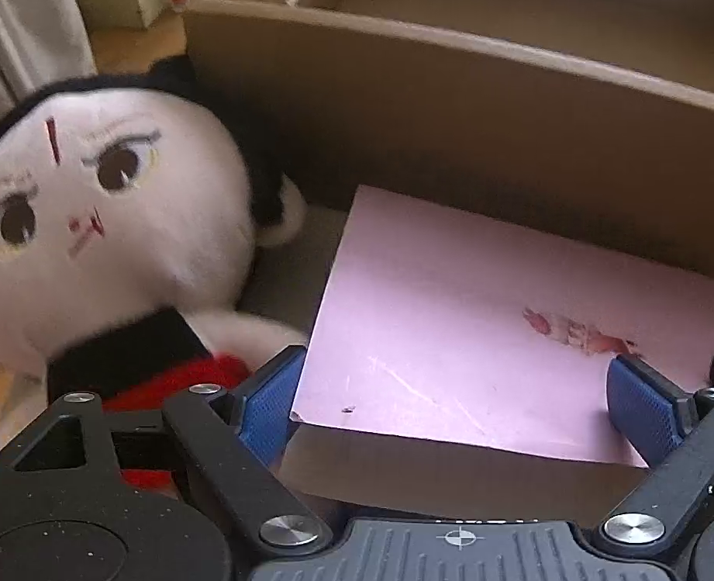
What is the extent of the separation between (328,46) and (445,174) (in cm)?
8.1

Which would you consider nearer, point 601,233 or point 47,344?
point 47,344

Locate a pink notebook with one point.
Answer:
(501, 328)

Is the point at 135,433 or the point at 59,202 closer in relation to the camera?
the point at 135,433

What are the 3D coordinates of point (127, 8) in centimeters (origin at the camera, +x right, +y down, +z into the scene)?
(-60.7, -67.5, 126.3)

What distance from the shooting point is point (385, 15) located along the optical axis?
394 millimetres

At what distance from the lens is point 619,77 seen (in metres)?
0.19

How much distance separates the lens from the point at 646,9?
0.40 metres

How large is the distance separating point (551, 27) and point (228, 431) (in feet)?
1.32

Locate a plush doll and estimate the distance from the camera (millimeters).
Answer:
[98,212], 187 millimeters

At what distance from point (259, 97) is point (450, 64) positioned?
0.09 m

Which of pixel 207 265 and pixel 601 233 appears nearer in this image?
pixel 207 265

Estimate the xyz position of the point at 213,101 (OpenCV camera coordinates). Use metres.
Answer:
(-0.063, -0.078, 0.233)

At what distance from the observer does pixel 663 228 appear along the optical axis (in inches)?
9.75

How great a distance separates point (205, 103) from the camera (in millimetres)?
229

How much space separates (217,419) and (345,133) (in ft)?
0.61

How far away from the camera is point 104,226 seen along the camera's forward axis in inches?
7.34

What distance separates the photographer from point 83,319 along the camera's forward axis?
0.609 ft

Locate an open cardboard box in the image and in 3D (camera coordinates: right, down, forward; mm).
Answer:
[539,119], at (72, -68, 216)

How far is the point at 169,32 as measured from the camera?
1299mm
